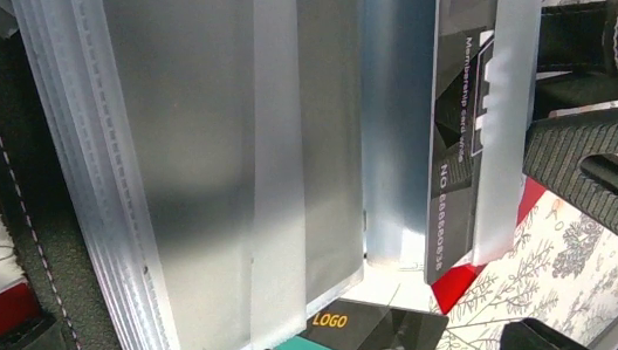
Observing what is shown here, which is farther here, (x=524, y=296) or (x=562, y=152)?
(x=524, y=296)

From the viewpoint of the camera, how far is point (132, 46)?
0.070 metres

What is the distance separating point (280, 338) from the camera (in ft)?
0.375

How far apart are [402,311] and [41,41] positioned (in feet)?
0.482

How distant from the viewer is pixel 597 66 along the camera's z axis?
0.145m

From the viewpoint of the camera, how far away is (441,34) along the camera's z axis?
102 millimetres

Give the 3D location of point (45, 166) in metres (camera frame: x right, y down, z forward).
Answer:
(-0.044, -0.001, 0.081)

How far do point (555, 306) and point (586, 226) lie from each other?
4.7 cm

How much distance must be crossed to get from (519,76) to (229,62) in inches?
3.11

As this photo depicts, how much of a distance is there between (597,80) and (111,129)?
0.506 feet

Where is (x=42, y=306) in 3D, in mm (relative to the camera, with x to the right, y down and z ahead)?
(-50, 24, 91)

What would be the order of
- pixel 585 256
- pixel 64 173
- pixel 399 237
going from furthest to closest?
1. pixel 585 256
2. pixel 399 237
3. pixel 64 173

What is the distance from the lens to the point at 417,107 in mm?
108

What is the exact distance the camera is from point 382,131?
0.374 feet

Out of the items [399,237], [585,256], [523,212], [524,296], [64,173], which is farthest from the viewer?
[585,256]

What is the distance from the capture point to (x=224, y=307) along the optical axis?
0.099 m

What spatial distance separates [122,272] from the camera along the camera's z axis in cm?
8.5

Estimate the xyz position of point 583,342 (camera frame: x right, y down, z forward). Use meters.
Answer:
(0.180, 0.110, 0.346)

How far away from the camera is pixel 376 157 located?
4.62 inches

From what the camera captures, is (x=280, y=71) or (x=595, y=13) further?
(x=595, y=13)

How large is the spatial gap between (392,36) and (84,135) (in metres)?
0.063

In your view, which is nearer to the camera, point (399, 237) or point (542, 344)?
point (542, 344)
